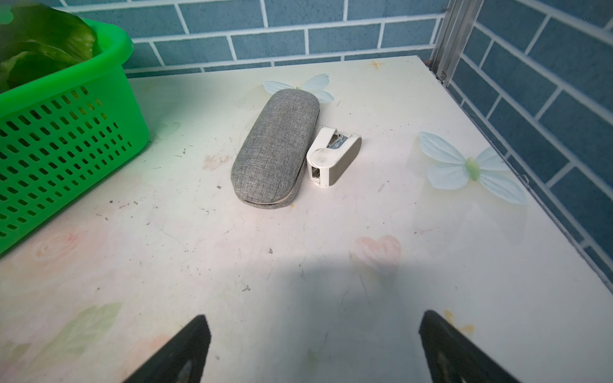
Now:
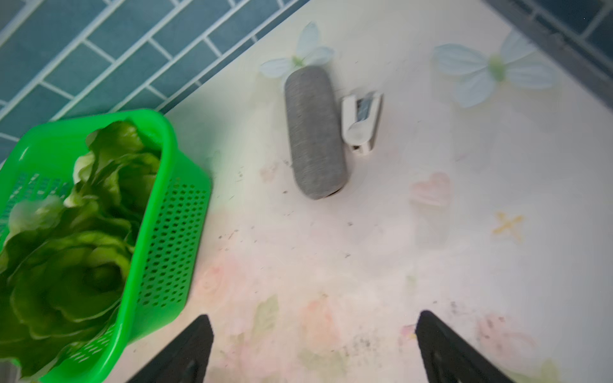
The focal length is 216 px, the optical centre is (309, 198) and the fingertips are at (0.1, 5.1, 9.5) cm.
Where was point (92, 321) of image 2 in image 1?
out of view
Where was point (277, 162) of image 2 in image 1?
[230, 156]
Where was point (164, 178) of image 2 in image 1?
[73, 75]
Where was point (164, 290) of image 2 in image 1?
out of view
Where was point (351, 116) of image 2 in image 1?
[323, 142]
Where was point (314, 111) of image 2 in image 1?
[289, 120]
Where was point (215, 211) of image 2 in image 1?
[128, 172]
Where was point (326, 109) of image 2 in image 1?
[302, 125]
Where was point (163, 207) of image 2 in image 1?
[48, 111]
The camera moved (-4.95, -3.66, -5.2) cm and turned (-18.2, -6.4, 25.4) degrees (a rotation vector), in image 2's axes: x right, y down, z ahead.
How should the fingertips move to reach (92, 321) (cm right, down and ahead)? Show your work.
In image 1: out of view, so can't triangulate
Depth ≈ 19.9 cm
Right of the camera ≈ -20.1 cm
Down from the camera ≈ 10.6 cm
Offset = (right, down, depth) - fingertips = (-20.1, 10.6, 19.9) - (0.1, 5.1, 9.5) = (-20.2, 5.5, 10.4) cm
Would the fingertips close on that exact spot? no
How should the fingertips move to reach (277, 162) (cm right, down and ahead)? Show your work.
In image 1: (230, 156)
Lens distortion: small
Corrected for the turn = (230, 156) rotated by (18.2, 6.4, -25.4) degrees = (224, 120)
Parallax in x = 224 - 277 = -53 px
Pixels from centre = 224 - 309 = -85 px
Depth = (focal length × move right - pixels from centre × move ahead) / parallax = (216 × (-4.95) - (-85) × (-5.2)) / (-53) = (-1069.2 - 442) / (-53) = -1511.2 / (-53) = 28.5 cm
Right of the camera ≈ -4.2 cm
Down from the camera ≈ -4.4 cm
Offset = (right, down, depth) - fingertips = (-4.2, -4.4, 28.5) - (0.1, 5.1, 9.5) = (-4.3, -9.5, 19.0) cm
Would the fingertips close on that exact spot? no
